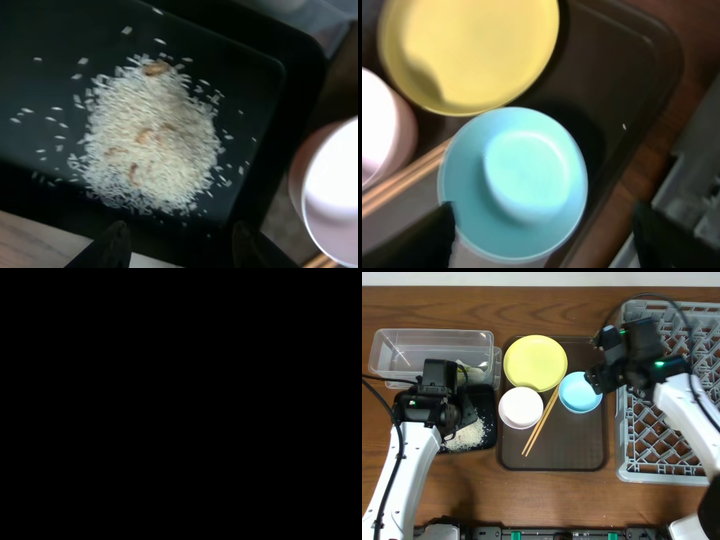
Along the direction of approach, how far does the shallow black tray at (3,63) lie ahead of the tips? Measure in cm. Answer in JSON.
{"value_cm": 13.5}
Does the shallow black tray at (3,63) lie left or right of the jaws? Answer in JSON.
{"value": "left"}
